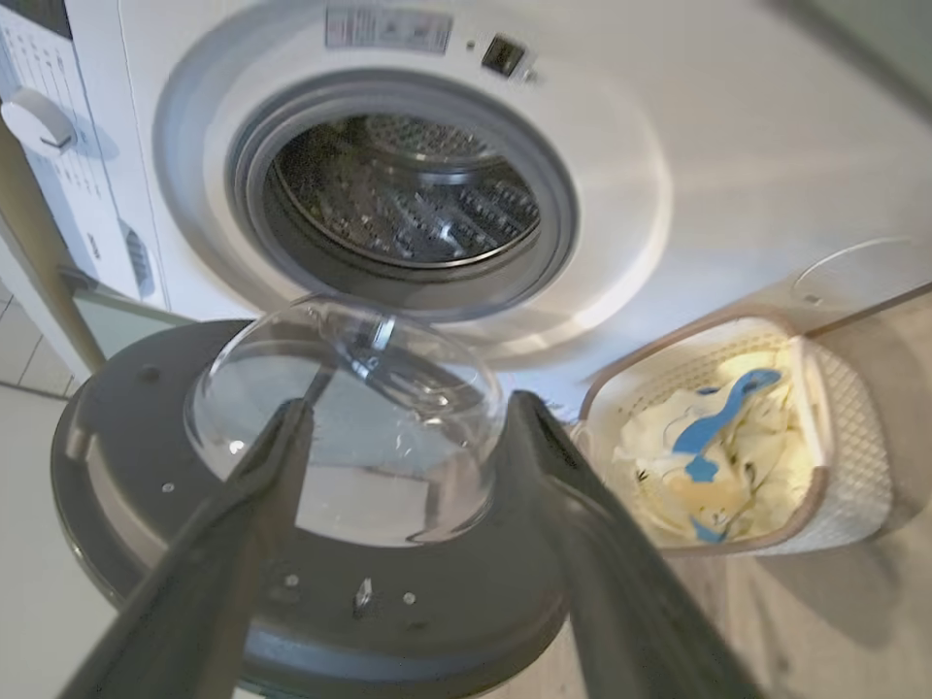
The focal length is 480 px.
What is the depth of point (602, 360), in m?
0.59
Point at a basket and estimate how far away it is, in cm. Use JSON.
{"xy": [839, 515], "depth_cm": 36.2}
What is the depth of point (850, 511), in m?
0.36
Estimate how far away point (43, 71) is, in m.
0.38
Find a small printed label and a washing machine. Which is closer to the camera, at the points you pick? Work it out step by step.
Small printed label: pixel (360, 27), depth ≈ 29.8 cm
Washing machine: pixel (554, 173), depth ≈ 37.3 cm
Comparison: 29.8 < 37.3
Closer to the camera: small printed label
